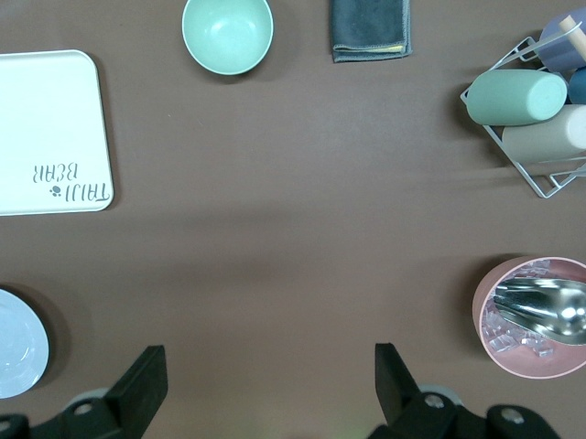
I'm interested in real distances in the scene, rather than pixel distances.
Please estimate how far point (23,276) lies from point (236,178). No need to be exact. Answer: 44 centimeters
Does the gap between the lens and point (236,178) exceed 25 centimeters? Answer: Yes
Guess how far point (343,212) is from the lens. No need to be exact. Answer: 61 centimeters
